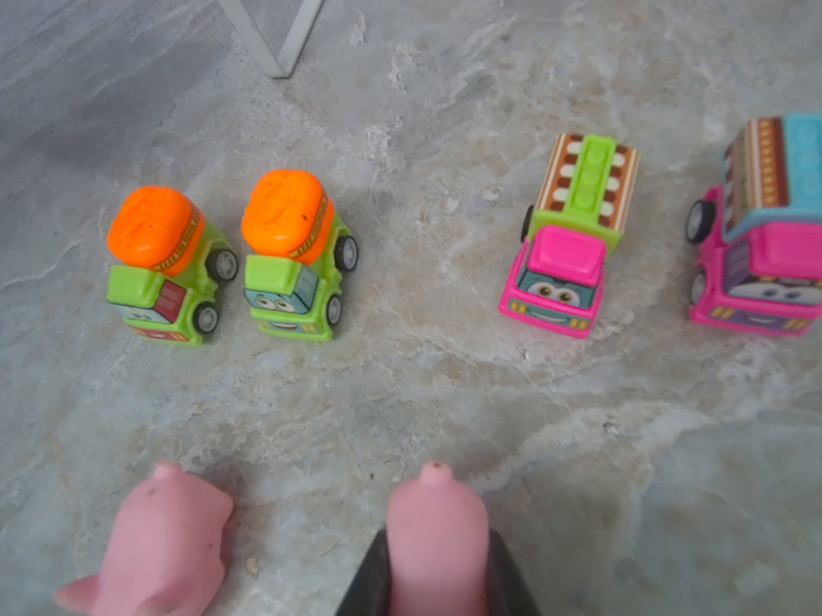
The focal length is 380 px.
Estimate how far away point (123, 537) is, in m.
0.11
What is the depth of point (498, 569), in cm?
7.6
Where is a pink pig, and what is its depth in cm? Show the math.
Position in the image: (150, 592)
Endpoints: (113, 529), (211, 598)
Apparent size = √((211 - 113)² + (598 - 529)²) = 120 px
Real size ≈ 3.4 cm
Depth = focal length × real size / apparent size = 380 × 3.4 / 120 = 10.8 cm
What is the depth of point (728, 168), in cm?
11.2
